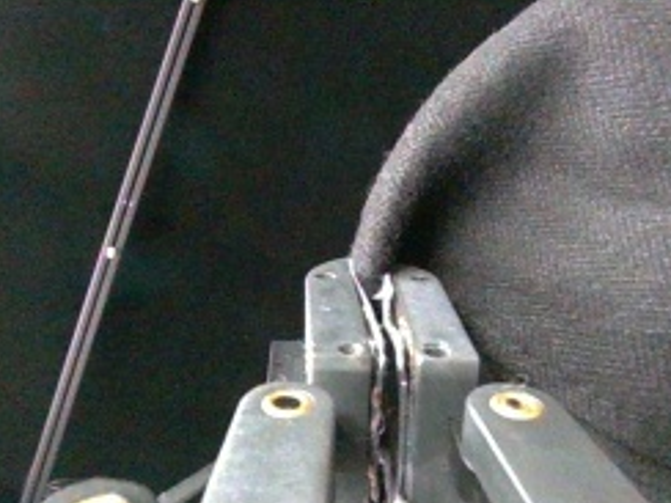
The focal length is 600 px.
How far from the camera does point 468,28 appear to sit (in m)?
1.276

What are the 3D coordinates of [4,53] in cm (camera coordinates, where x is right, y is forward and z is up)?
(-60.3, 107.2, 36.0)

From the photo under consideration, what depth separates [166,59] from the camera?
112.6cm

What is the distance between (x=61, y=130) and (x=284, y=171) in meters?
0.434

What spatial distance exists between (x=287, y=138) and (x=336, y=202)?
16.9 centimetres

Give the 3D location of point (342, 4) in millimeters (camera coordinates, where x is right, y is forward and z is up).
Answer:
(13, 1203, 491)

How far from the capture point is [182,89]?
115.7 cm

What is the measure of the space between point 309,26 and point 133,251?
57.1cm

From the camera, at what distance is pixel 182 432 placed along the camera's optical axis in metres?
1.301

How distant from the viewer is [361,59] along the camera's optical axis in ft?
4.049

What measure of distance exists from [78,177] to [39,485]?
0.652 meters

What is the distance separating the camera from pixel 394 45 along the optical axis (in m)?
1.244

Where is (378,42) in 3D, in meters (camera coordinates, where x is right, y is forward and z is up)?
(0.086, 1.236, 0.426)

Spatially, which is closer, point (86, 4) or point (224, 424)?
point (86, 4)

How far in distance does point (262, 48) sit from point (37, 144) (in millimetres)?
468

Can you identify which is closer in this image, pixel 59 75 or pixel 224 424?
pixel 59 75

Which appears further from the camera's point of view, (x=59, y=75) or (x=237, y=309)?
(x=237, y=309)

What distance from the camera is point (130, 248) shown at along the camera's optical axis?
1192 mm

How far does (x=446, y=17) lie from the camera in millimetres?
1261

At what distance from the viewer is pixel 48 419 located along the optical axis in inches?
48.18

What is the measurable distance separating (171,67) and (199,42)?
0.074m
